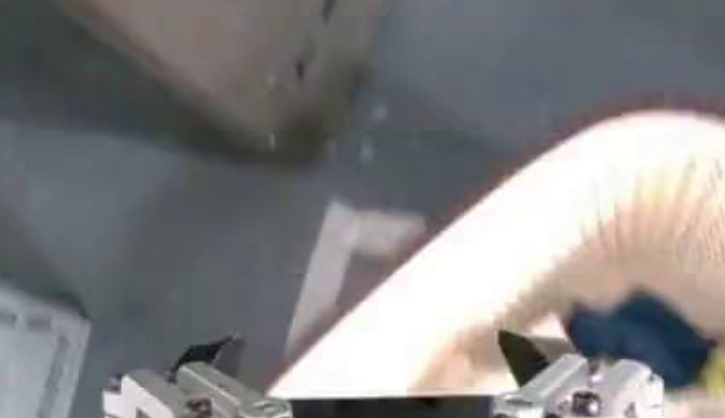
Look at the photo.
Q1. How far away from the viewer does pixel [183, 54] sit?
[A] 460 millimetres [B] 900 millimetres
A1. [A]

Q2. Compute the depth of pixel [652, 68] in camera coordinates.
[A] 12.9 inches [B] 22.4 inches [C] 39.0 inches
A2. [B]

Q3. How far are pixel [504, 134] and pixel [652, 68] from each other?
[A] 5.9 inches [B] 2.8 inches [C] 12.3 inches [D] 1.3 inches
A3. [A]

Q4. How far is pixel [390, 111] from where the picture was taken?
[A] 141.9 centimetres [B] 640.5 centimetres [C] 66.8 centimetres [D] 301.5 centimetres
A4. [C]

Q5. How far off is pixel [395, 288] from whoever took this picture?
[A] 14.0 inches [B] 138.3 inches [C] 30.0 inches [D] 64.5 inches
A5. [A]

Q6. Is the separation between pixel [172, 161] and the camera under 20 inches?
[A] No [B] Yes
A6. [A]

